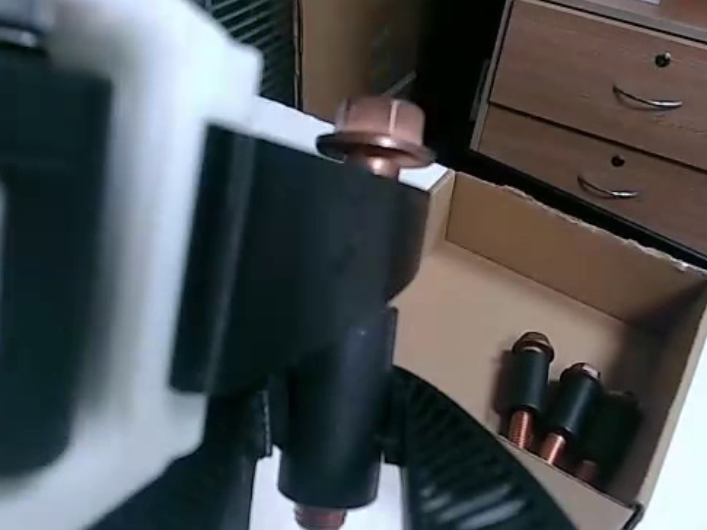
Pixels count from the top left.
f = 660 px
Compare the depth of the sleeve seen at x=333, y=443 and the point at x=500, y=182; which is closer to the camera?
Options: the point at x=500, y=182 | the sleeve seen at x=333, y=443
the sleeve seen at x=333, y=443
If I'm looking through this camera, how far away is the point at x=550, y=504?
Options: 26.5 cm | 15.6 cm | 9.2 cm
9.2 cm
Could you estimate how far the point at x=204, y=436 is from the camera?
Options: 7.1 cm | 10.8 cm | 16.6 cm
10.8 cm
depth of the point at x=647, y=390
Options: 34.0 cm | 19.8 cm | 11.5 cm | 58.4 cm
34.0 cm
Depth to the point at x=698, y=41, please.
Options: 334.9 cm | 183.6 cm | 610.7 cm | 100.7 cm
100.7 cm
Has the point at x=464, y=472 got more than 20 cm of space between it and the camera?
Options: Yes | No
No
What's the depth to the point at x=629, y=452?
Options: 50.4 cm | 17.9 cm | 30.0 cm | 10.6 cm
30.0 cm
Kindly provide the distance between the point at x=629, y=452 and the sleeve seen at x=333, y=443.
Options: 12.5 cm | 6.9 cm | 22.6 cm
22.6 cm
